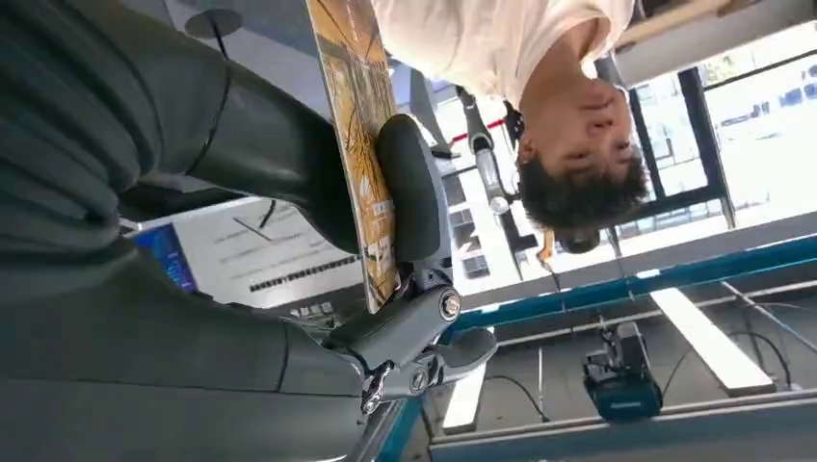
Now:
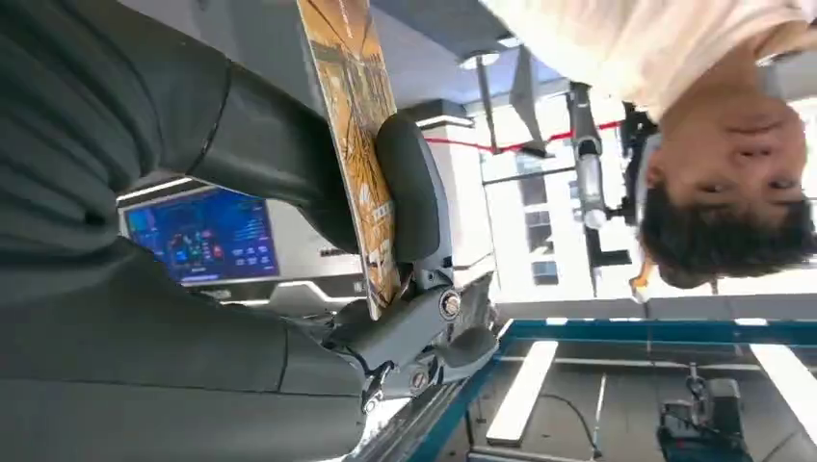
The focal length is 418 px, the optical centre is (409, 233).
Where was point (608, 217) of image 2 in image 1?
[509, 201]
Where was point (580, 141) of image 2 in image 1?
[474, 138]
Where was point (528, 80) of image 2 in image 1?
[424, 92]
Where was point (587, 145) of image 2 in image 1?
[480, 141]
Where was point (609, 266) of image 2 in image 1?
[527, 249]
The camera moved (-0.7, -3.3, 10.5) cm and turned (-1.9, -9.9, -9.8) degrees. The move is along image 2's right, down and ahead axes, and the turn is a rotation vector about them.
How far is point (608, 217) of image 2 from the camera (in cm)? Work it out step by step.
In image 1: (509, 201)
Lens distortion: small
Without the rotation = (509, 201) rotated by (1.9, 9.9, 9.8) degrees = (595, 210)
Disparity in x = 595 - 608 = -13 px
Pixels from centre = 595 - 409 = 186 px
Depth = (focal length × move right - pixels from centre × move ahead) / disparity = (418 × (-0.7) - 186 × 10.5) / (-13) = (-292.6 - 1953) / (-13) = -2245.6 / (-13) = 172.7 cm
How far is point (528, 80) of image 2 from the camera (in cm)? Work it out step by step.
In image 1: (424, 92)
Lens distortion: small
Without the rotation = (424, 92) rotated by (1.9, 9.9, 9.8) degrees = (524, 84)
Disparity in x = 524 - 528 = -4 px, too small to triangulate
Depth ≈ 345.1 cm
